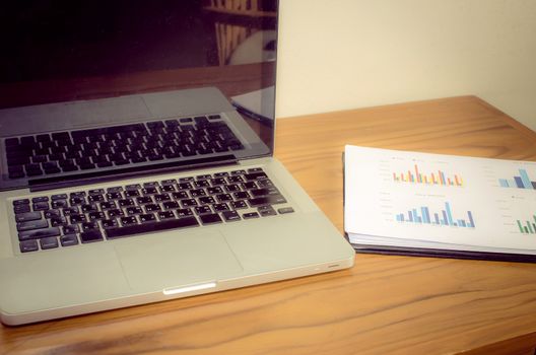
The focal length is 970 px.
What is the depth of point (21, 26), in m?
0.91
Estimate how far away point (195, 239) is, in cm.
91.1
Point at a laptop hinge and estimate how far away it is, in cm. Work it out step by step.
Position in the image: (128, 172)
Edges: (28, 187), (236, 158)
Size in pixels = √((236 - 28)² + (187 - 158)²) = 210 px
Real size ≈ 21.2 cm
Distance = focal length × real size / size in pixels = 970 × 21.2 / 210 = 97.9 cm
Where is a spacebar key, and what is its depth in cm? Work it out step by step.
Position in the image: (151, 227)
Edges: (107, 233), (197, 221)
Size in pixels = √((197 - 107)² + (233 - 221)²) = 91 px
Real size ≈ 8.6 cm
Distance = focal length × real size / size in pixels = 970 × 8.6 / 91 = 91.7 cm
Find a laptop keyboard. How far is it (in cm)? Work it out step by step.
Position in the image: (144, 209)
Edges: (16, 225), (280, 193)
Size in pixels = √((280 - 16)² + (225 - 193)²) = 266 px
Real size ≈ 25.8 cm
Distance = focal length × real size / size in pixels = 970 × 25.8 / 266 = 94.1 cm
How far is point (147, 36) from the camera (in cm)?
96.4
